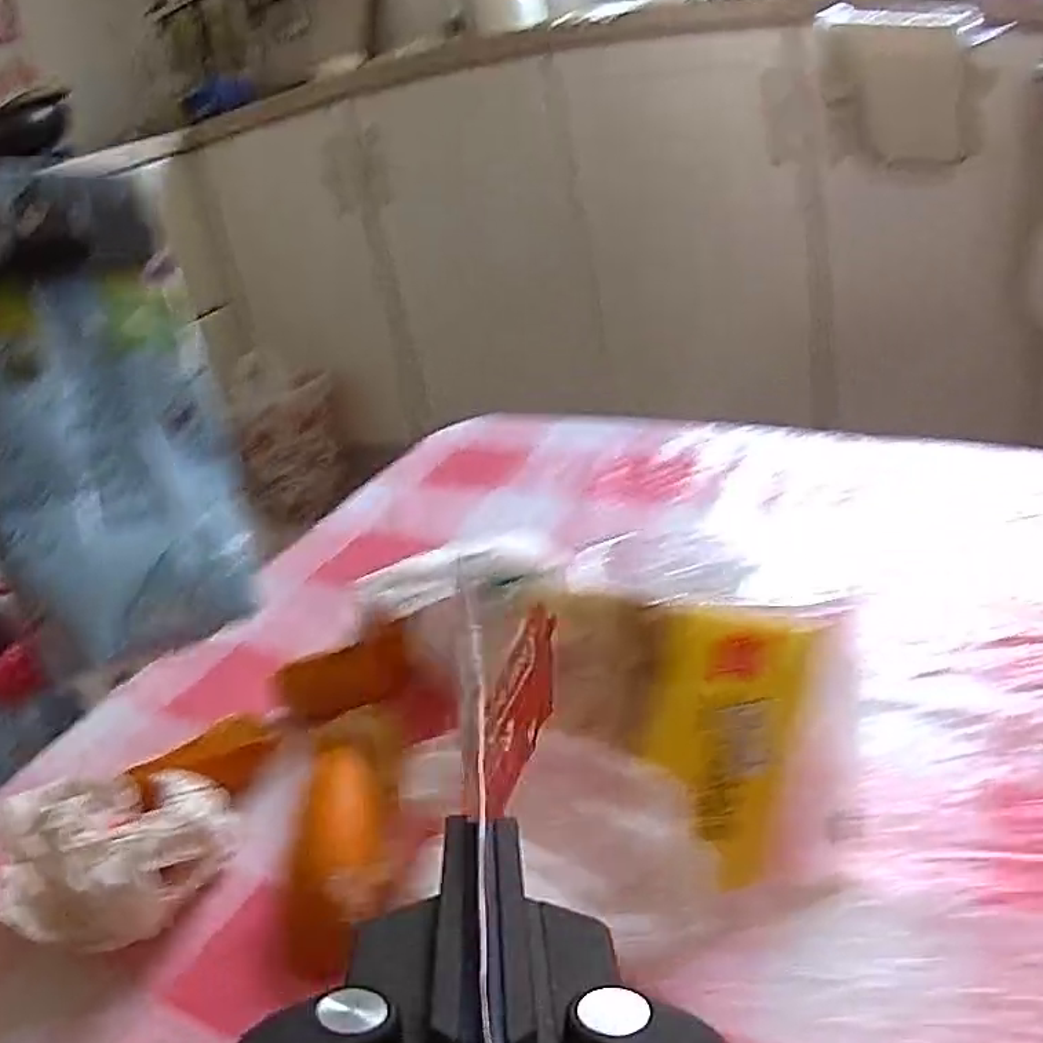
1. Taking x as the pixel column, increasing rightward, which object would argmin over x return: the crumpled white tissue at pixel [98, 867] or the yellow pack at pixel [725, 736]?
the crumpled white tissue
2. In a per-half count of items, which half's total, right or left, does the yellow pack at pixel [725, 736] not add to?
left
